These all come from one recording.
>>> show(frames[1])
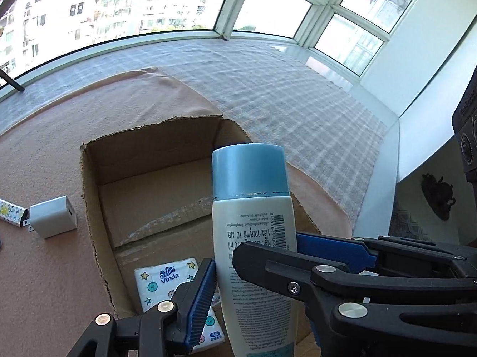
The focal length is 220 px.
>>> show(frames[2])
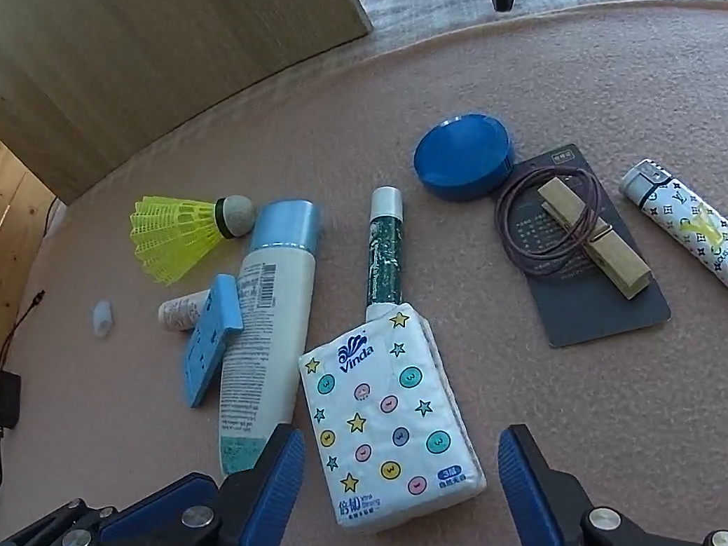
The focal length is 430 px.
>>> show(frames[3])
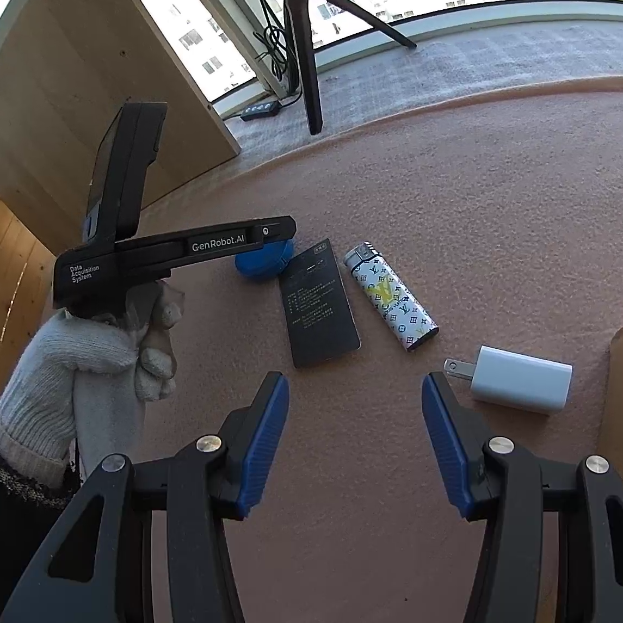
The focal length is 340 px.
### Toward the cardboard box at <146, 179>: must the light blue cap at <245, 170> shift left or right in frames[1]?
left

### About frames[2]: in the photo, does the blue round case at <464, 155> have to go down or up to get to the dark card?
down

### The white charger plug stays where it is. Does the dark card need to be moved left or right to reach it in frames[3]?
right

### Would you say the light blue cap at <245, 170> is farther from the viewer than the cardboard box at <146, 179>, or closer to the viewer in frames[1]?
closer

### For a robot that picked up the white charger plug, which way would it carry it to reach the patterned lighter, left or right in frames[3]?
left

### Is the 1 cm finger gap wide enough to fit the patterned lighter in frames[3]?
no

